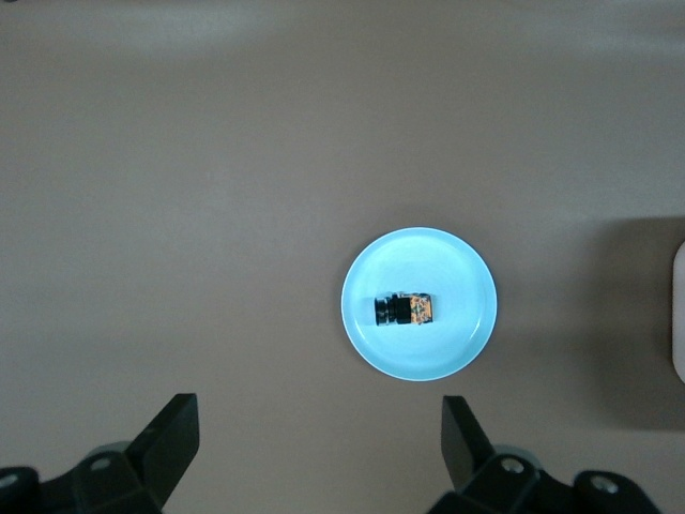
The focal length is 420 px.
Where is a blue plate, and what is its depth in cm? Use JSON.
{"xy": [429, 261], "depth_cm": 50.9}
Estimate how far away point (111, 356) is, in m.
0.553
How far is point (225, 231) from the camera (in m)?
0.535
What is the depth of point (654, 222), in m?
0.492
